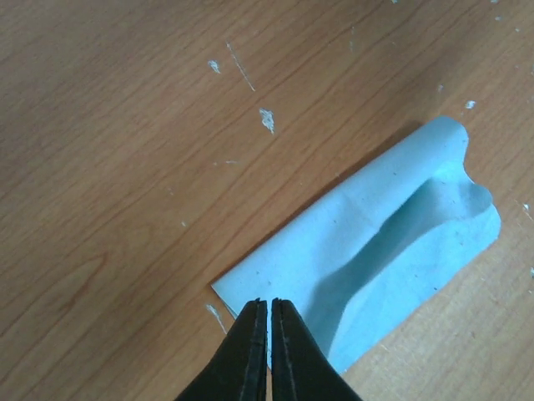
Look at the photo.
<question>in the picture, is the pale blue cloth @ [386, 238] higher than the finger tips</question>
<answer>Yes.</answer>
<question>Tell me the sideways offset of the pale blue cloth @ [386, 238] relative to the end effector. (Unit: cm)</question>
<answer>Right 5.5 centimeters.</answer>
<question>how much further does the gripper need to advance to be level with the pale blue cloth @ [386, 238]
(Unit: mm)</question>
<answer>60 millimeters.</answer>
